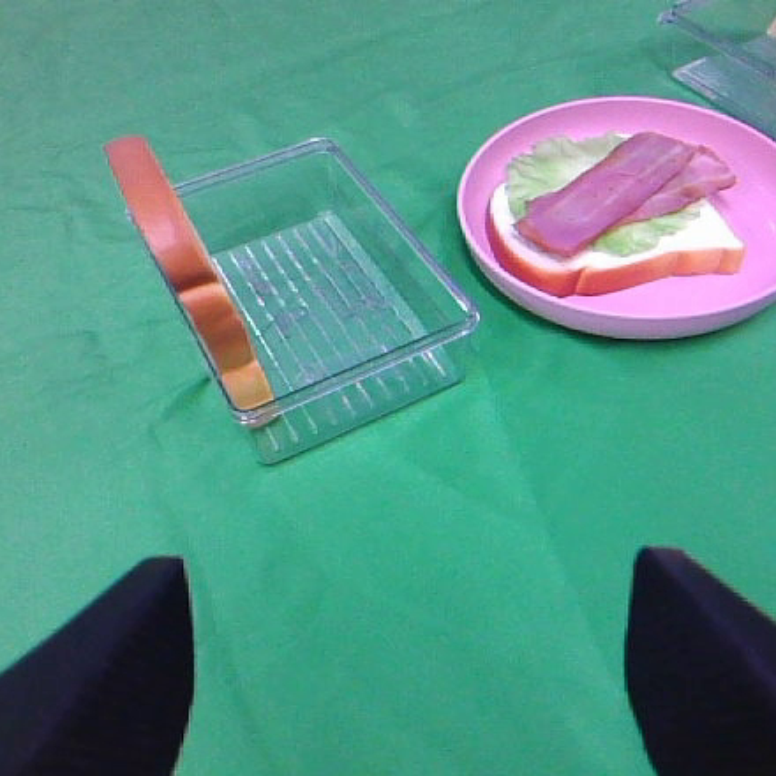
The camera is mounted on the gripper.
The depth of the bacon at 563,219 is 50.1cm.
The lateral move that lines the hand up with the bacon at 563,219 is 9.7cm right.
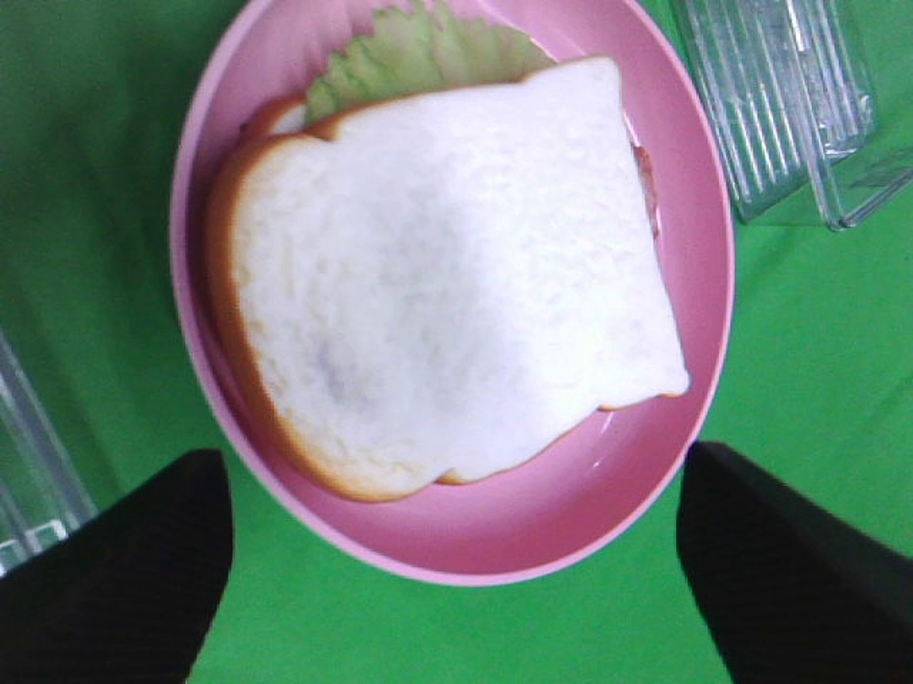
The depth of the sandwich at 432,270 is 18.1cm.
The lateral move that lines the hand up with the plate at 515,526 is 2.3cm right.
